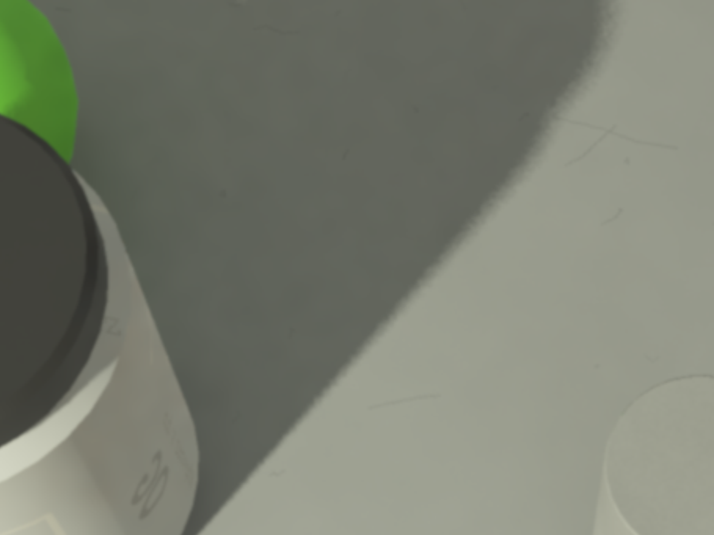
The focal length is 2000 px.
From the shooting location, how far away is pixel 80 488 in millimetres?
406

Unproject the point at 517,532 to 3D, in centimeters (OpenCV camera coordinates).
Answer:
(3.8, 6.4, 48.1)

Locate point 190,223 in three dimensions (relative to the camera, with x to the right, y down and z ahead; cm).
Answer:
(-4.3, -1.2, 52.1)

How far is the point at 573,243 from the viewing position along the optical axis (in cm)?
51.1

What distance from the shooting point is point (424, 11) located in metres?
0.543

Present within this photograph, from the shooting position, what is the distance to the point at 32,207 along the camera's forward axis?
0.382 m

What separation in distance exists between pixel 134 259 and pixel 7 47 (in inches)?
2.83

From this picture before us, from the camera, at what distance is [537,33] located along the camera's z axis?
53.8cm

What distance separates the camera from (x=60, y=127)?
486mm

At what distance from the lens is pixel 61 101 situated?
48.7 cm

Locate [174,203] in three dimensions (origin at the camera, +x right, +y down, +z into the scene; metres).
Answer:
(-0.048, -0.017, 0.523)

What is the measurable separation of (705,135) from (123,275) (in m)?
0.189

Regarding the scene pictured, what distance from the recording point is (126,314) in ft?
1.290

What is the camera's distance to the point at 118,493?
42.5cm

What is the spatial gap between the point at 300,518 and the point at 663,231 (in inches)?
4.65
